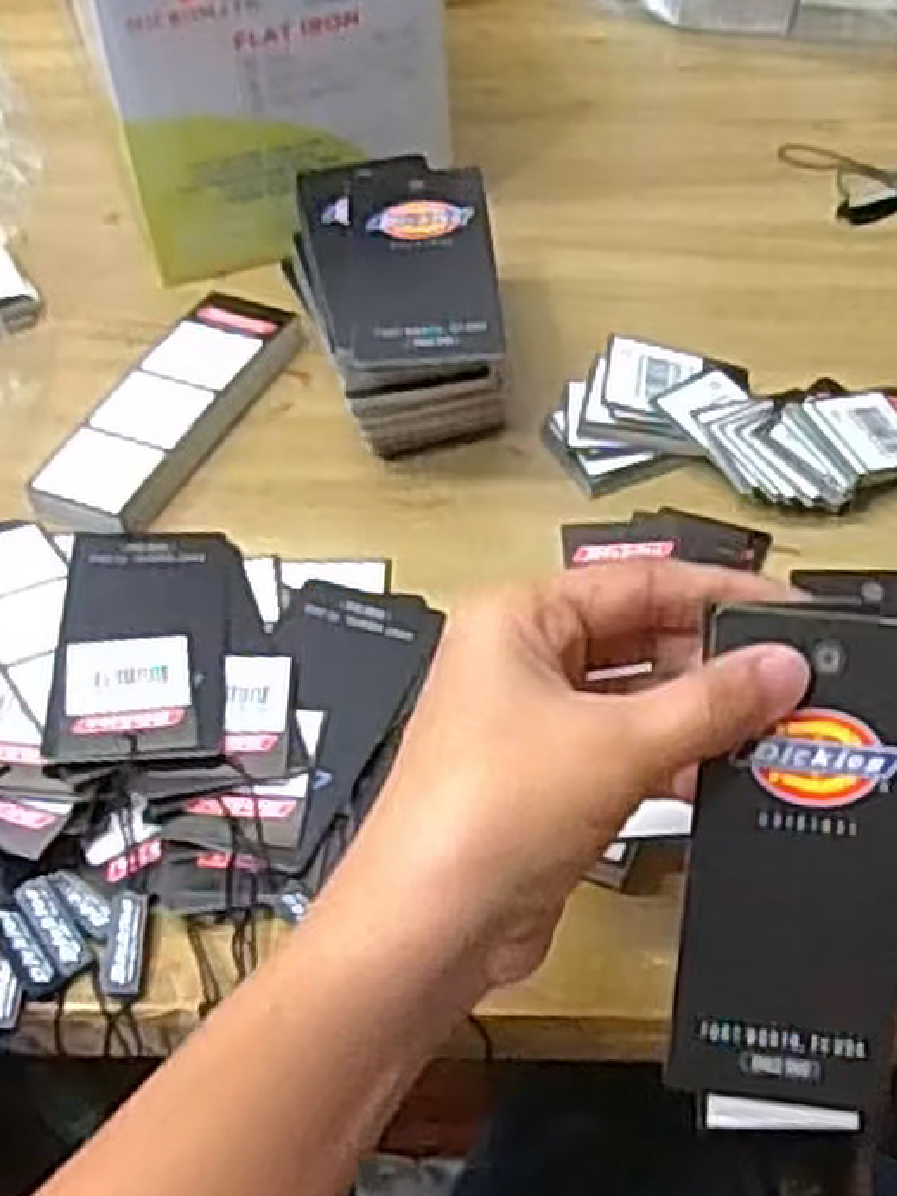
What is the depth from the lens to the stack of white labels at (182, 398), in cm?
48.4
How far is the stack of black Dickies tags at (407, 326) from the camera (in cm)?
49.0
